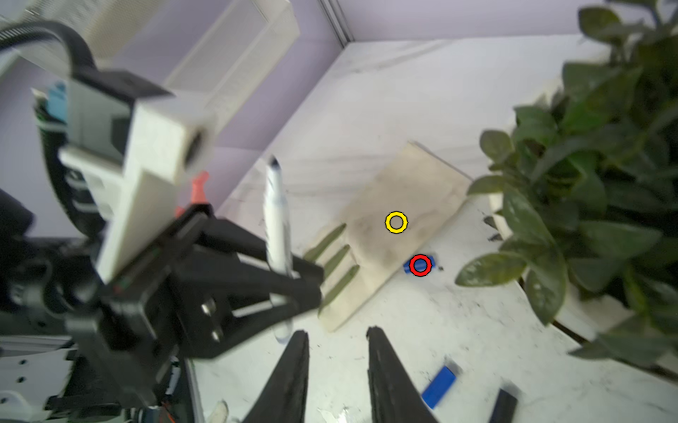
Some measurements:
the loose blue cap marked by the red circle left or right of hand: right
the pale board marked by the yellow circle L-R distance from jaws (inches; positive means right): 3.2
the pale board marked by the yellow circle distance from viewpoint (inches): 12.0
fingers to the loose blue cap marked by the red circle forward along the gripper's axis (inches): 5.9
